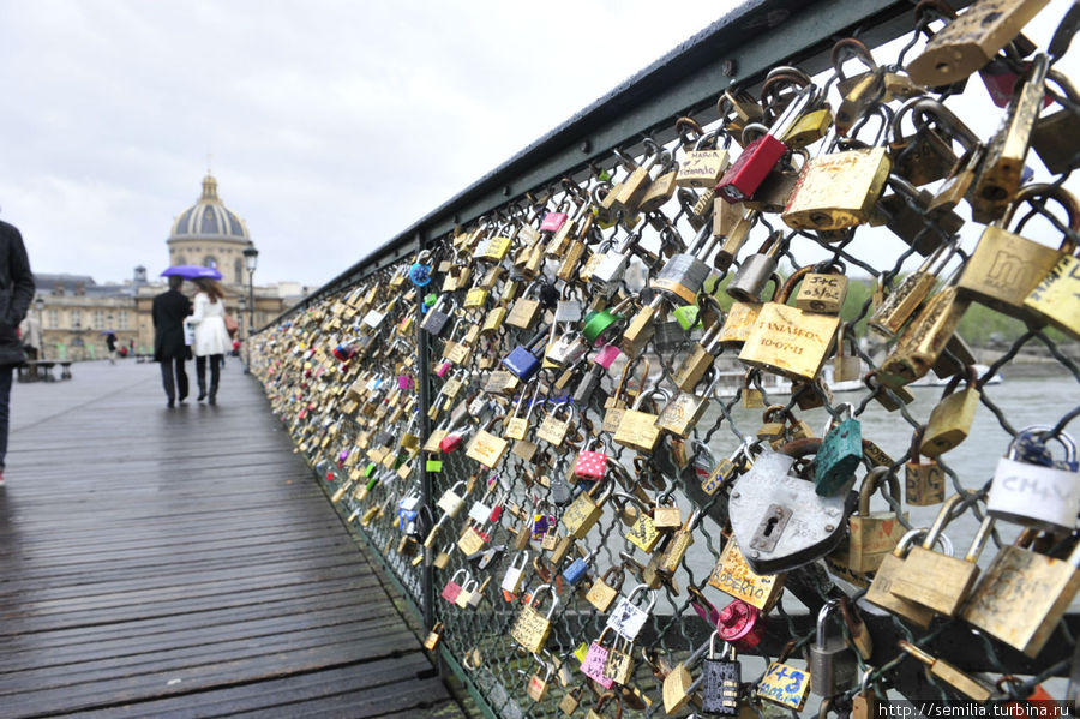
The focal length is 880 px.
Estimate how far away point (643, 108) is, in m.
0.749
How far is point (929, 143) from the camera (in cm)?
50.6
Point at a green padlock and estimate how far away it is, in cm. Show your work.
Location: (839, 455)
Endpoints: (826, 496), (850, 405)
Size in the image = √((850 - 826)² + (496 - 405)²) = 94 px
Physical size ≈ 5.6 cm
Depth = focal length · physical size / size in the image = 880 · 5.6 / 94 = 52.4 cm
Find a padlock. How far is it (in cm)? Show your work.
Location: (1009, 147)
Endpoints: (982, 221), (1043, 53)
Size in the image = √((1043 - 982)² + (221 - 53)²) = 179 px
Physical size ≈ 9.0 cm
Depth = focal length · physical size / size in the image = 880 · 9.0 / 179 = 44.2 cm
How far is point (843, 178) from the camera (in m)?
0.496
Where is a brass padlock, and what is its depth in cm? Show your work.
Location: (940, 568)
Endpoints: (918, 603), (987, 515)
Size in the image = √((987 - 918)² + (603 - 515)²) = 112 px
Physical size ≈ 5.8 cm
Depth = focal length · physical size / size in the image = 880 · 5.8 / 112 = 45.6 cm
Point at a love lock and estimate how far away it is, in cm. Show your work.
Location: (785, 513)
Endpoints: (773, 451), (795, 567)
Size in the image = √((795 - 773)² + (567 - 451)²) = 118 px
Physical size ≈ 7.3 cm
Depth = focal length · physical size / size in the image = 880 · 7.3 / 118 = 54.4 cm
